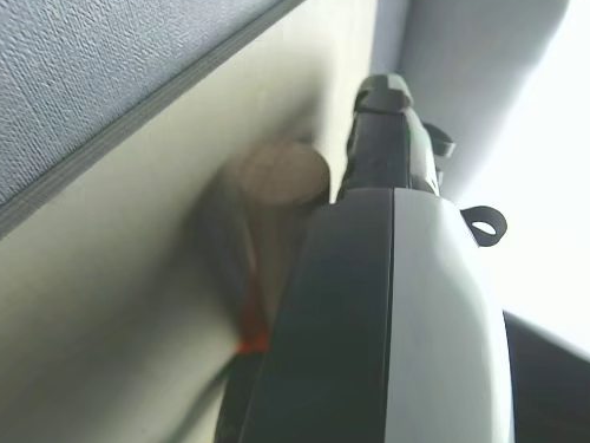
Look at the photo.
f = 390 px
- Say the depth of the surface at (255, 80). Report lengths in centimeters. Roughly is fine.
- It's about 12 centimeters away.
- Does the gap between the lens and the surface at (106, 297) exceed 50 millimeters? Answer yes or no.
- yes
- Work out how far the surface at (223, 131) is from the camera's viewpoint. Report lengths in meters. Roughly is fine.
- 0.12 meters.
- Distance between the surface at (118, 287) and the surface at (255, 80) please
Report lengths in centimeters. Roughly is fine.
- The distance is about 7 centimeters.
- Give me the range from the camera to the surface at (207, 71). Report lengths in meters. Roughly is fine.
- Estimated at 0.10 meters.
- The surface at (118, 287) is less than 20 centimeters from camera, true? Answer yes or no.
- yes
